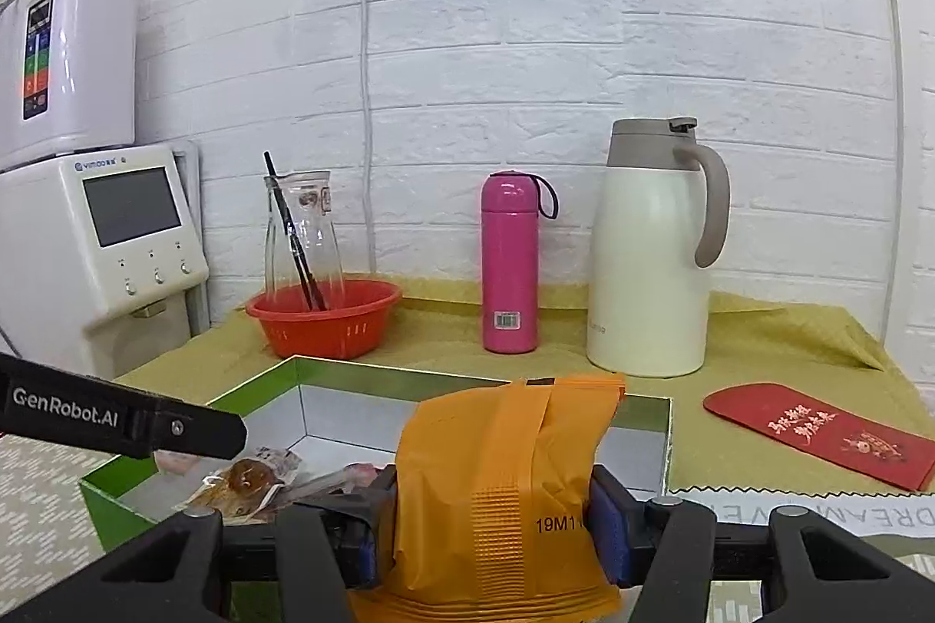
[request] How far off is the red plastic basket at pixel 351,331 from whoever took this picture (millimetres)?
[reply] 604 millimeters
